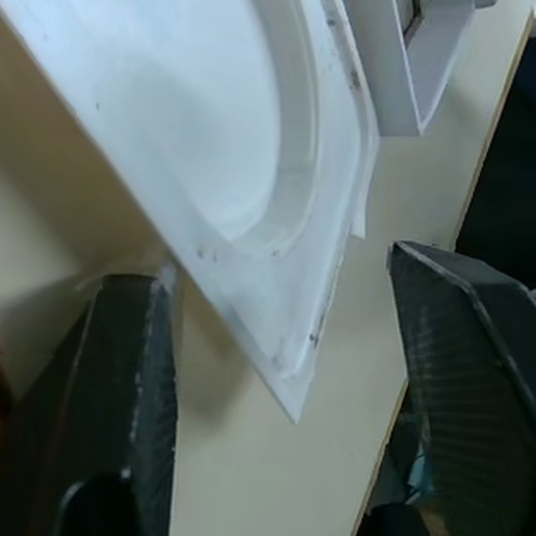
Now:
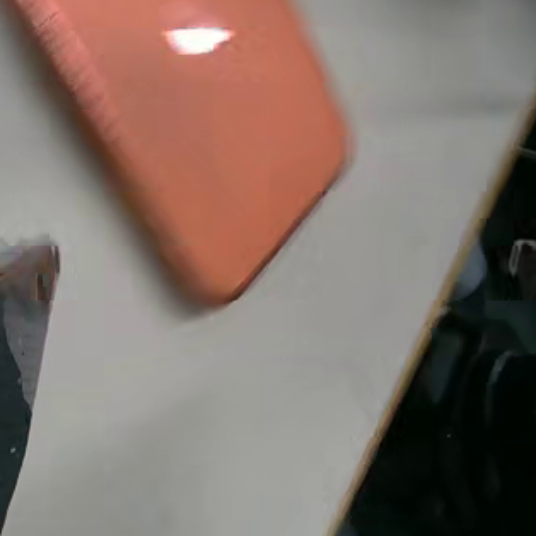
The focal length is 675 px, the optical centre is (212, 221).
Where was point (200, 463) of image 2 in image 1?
out of view
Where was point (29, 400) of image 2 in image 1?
on the gripper
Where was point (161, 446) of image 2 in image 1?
out of view
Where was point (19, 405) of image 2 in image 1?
on the gripper
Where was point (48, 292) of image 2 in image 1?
on the gripper
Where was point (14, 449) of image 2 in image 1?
on the gripper
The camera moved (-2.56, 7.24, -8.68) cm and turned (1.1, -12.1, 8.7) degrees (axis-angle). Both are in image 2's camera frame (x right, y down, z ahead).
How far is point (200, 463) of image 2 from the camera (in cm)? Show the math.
Same point in image 1: out of view, so can't triangulate
Depth: about 14.9 cm
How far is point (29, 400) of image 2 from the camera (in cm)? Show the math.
Same point in image 1: it moves with the camera, so can't triangulate
Depth: about 8.8 cm
